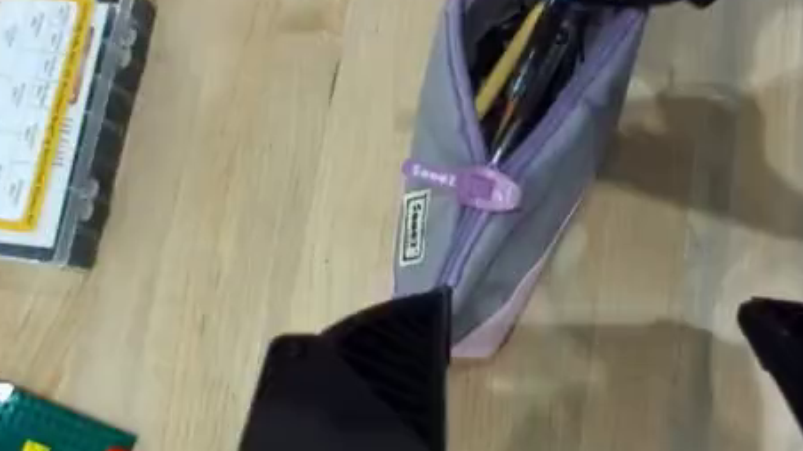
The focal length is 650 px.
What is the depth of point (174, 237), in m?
0.419
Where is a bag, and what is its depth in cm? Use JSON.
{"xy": [485, 213], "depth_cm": 29.6}
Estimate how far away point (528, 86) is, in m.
0.366
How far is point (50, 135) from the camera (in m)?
0.402
